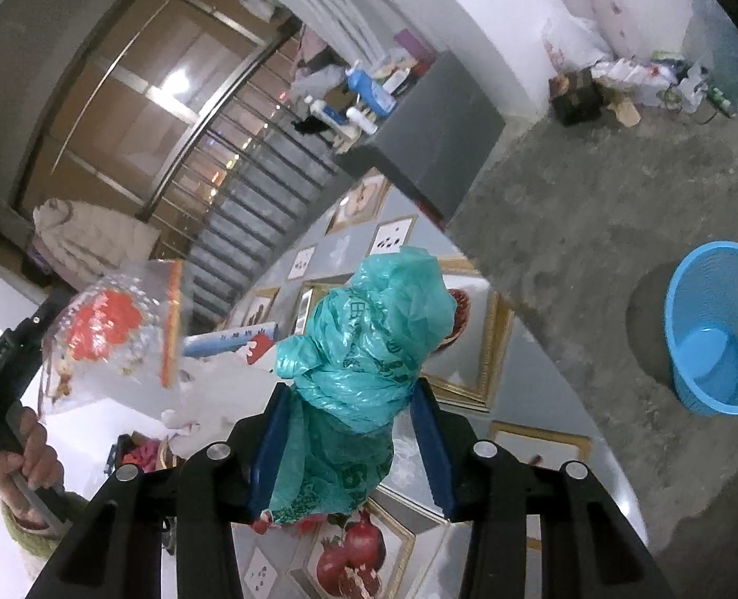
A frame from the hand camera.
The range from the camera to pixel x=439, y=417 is 0.090 m.
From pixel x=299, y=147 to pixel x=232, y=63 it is 0.893 m.
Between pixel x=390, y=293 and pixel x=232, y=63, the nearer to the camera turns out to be pixel x=390, y=293.
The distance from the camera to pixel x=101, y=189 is 1.798 m.
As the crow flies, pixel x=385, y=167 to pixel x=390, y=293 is 0.972 m.
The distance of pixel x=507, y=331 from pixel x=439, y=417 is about 0.143 m.
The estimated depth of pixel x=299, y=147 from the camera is 2.149 m.
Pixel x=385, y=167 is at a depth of 0.974 m.
